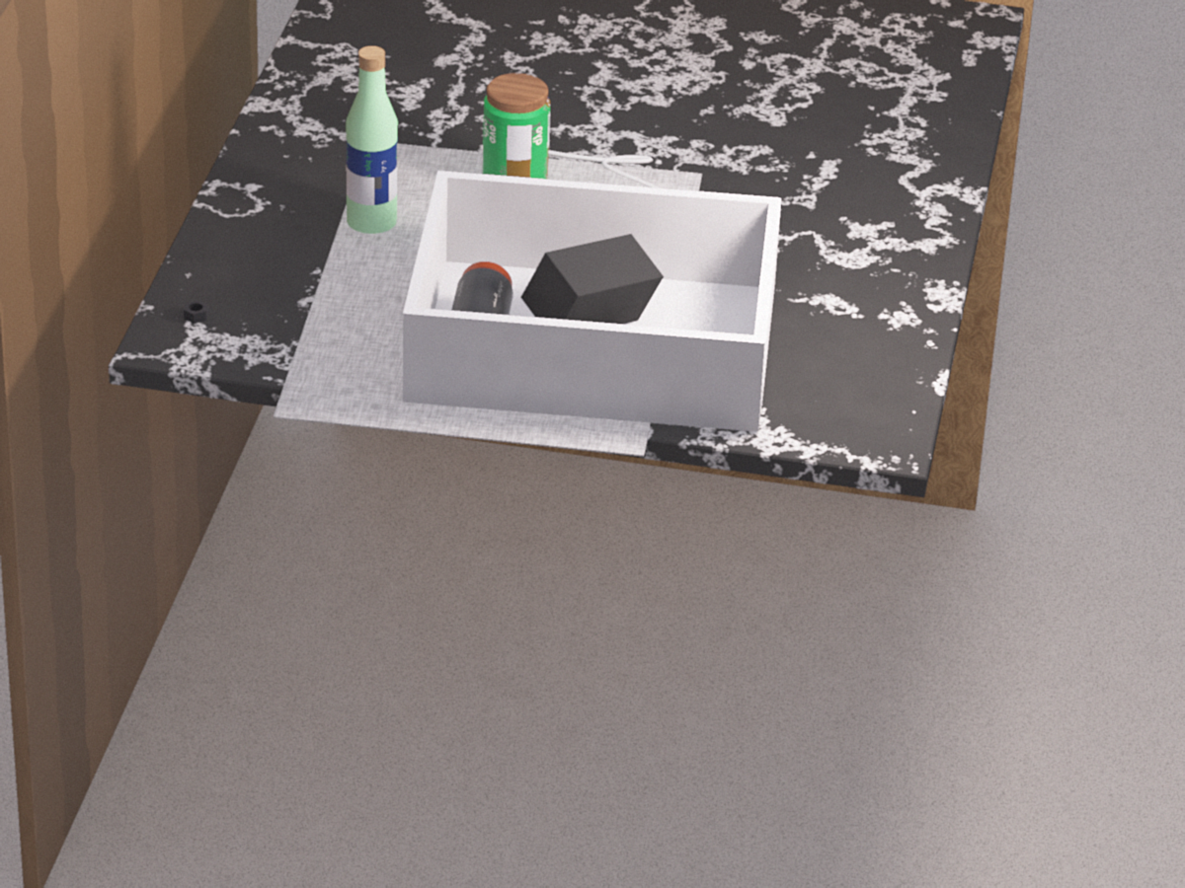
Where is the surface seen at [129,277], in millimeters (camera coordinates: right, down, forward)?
(-584, -210, 4928)

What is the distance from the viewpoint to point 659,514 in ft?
18.391

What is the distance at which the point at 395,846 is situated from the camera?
5.011 metres

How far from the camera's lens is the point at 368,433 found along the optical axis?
18.841 feet

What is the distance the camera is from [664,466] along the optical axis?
569.8 centimetres

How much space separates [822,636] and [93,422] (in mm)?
1120

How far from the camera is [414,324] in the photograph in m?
4.309

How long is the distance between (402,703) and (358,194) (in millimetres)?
894

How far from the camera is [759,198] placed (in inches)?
177.91

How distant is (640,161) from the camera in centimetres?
480.1

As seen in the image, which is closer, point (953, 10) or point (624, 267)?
point (624, 267)

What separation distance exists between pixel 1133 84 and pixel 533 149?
2221 mm

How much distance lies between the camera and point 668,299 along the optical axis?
455.3cm

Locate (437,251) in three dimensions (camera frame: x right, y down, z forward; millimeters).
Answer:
(-178, -222, 4497)

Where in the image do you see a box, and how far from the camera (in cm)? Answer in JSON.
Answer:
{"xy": [593, 282], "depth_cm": 440.7}

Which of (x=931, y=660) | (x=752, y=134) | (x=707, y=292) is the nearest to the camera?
(x=707, y=292)

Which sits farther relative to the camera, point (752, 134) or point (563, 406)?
point (752, 134)

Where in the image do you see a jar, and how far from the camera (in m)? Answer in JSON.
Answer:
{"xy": [516, 127], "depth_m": 4.646}

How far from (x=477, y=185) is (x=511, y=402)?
313 millimetres
